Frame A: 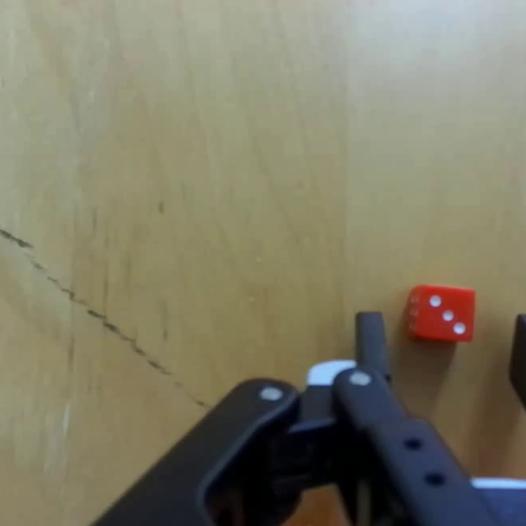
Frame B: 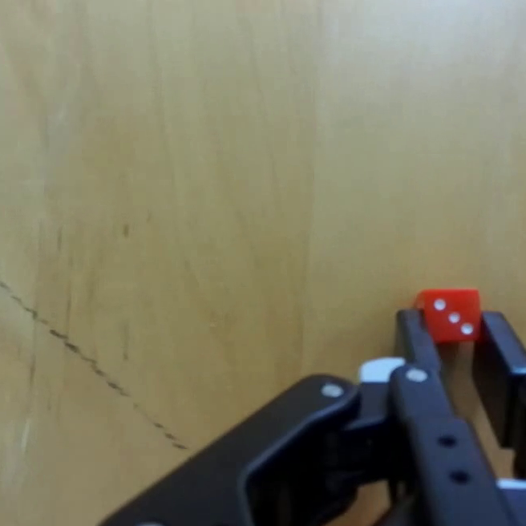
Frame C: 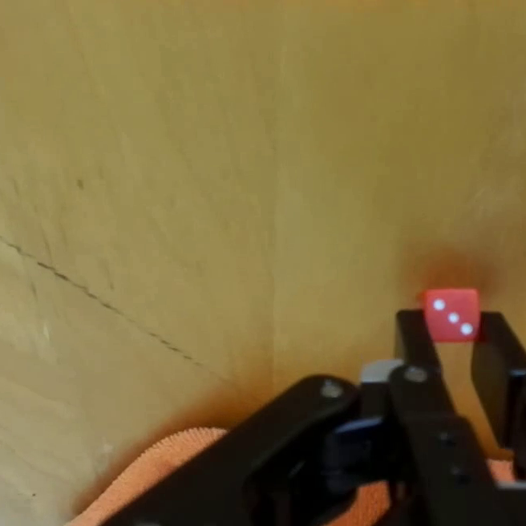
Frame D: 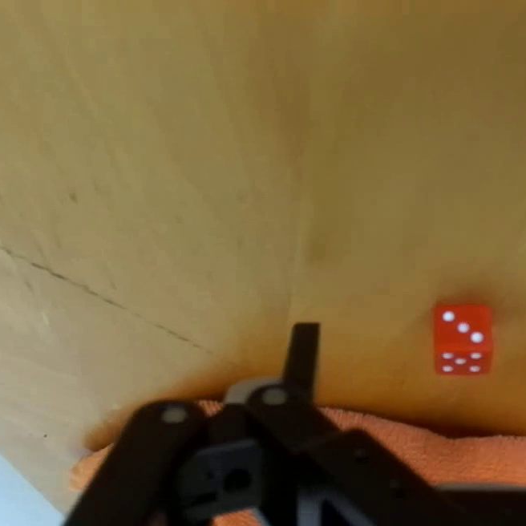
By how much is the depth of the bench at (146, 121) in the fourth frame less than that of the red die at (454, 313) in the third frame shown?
4.5 cm

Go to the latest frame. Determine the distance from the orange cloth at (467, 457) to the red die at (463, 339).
7.4 cm

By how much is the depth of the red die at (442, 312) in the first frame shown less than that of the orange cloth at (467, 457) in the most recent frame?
5.6 cm

